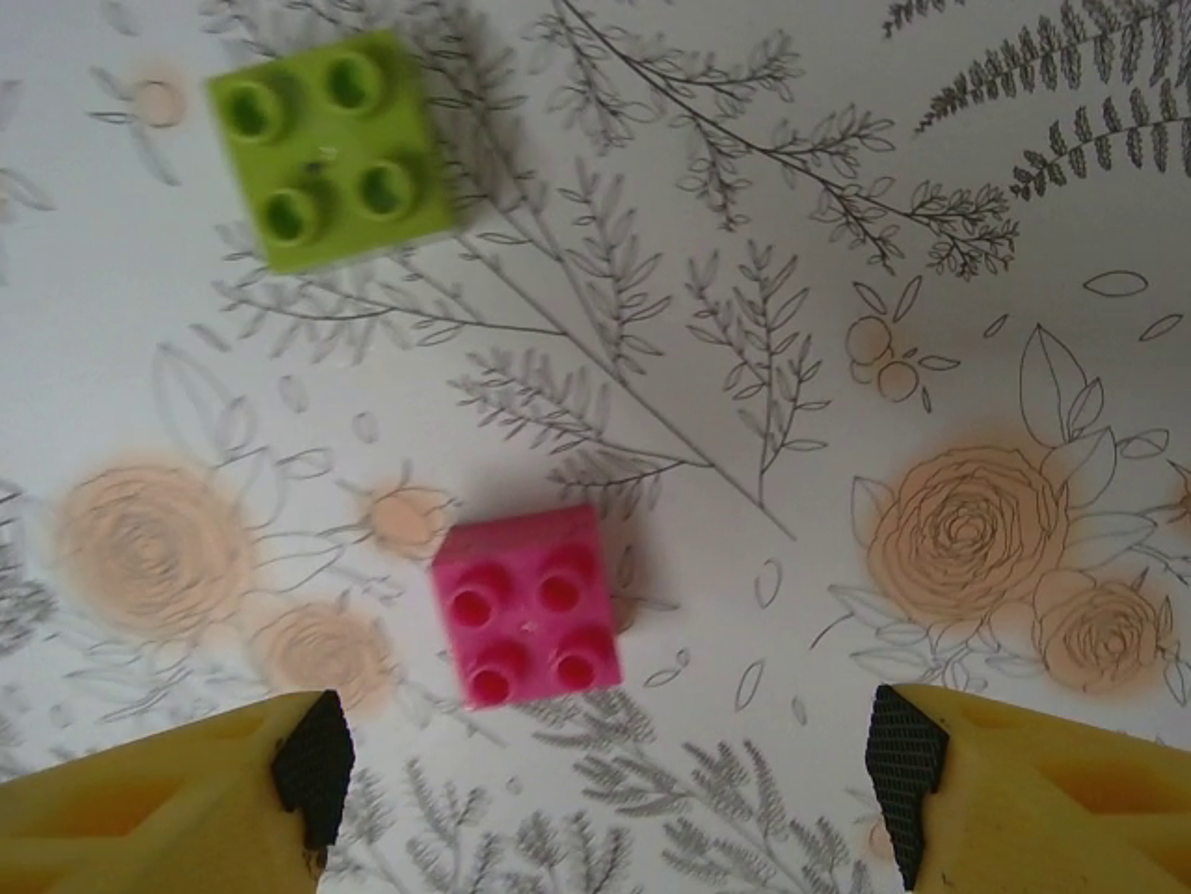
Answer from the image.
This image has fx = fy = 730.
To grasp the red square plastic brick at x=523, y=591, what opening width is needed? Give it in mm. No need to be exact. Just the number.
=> 31
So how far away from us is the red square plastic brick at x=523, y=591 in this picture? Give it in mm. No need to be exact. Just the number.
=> 134
